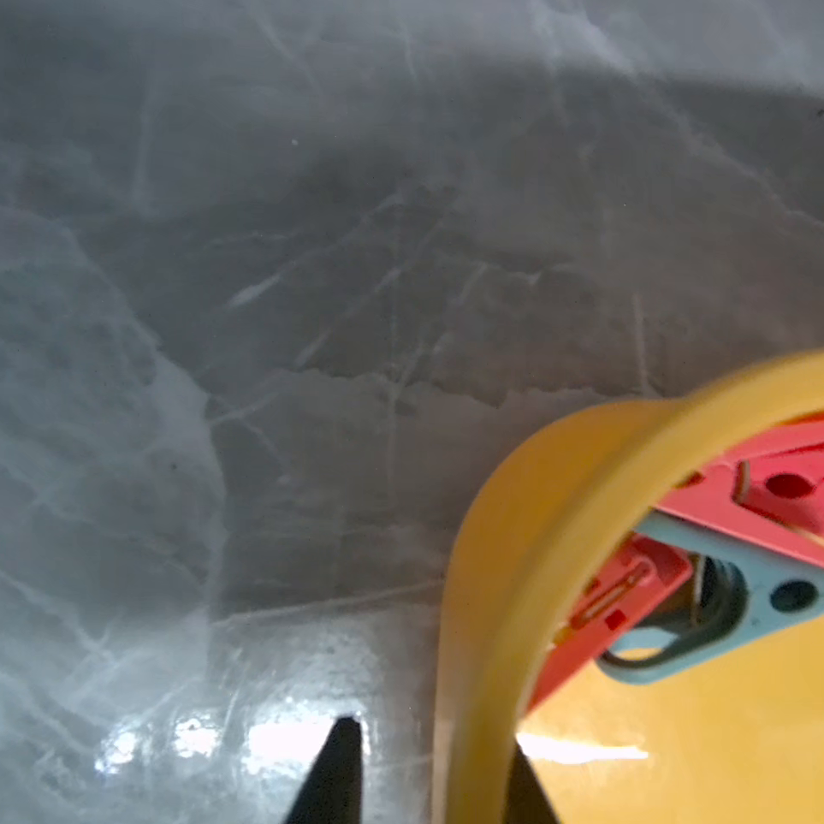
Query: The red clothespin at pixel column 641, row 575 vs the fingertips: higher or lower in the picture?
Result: higher
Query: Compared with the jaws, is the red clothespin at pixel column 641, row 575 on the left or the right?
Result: right
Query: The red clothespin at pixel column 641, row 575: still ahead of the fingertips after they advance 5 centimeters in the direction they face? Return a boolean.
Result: false
